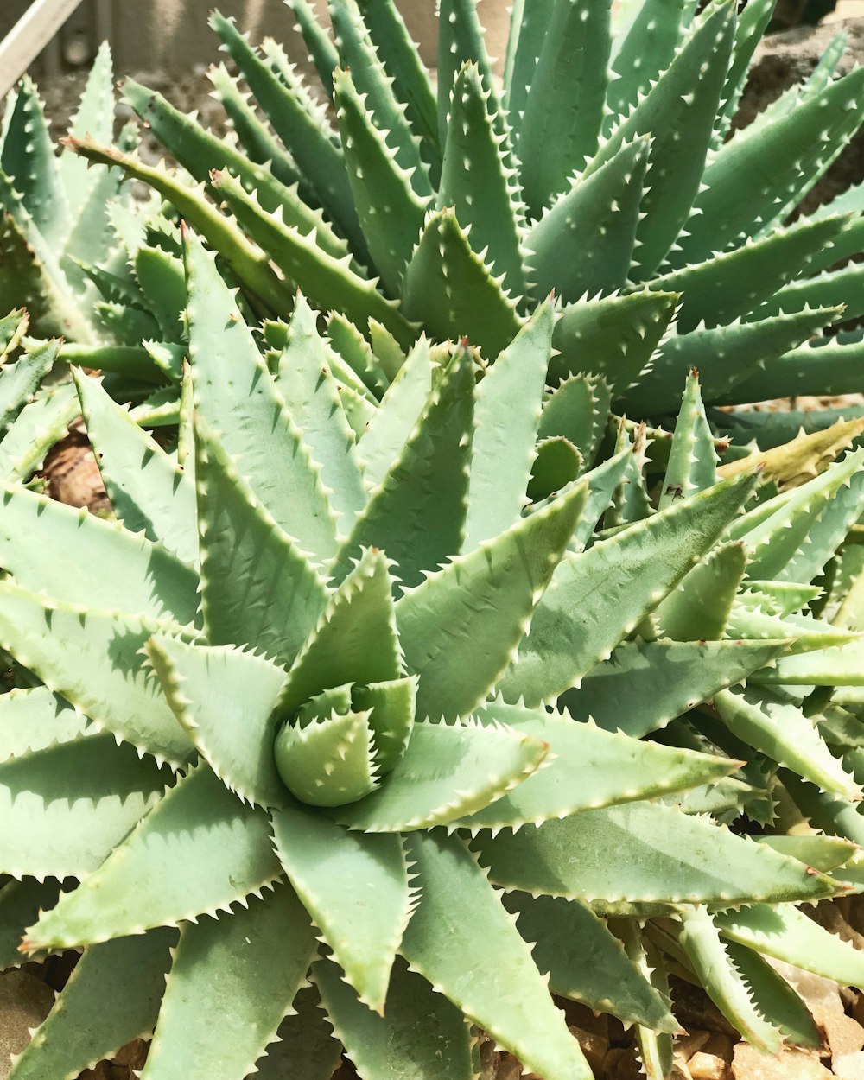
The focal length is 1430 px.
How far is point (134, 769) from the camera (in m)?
0.571
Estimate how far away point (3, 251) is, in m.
0.852
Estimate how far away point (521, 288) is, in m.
0.797
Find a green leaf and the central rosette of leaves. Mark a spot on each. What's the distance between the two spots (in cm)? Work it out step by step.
Green leaf: pixel (646, 860), depth ≈ 57.1 cm
Central rosette of leaves: pixel (349, 708), depth ≈ 54.1 cm
Difference across the image ≈ 13.4 cm
Depth difference = 57.1 - 54.1 = 3.0 cm
Distance = sqrt(difference across the image^2 + depth difference^2) = sqrt(13.4^2 + 3.0^2) = 13.7 cm
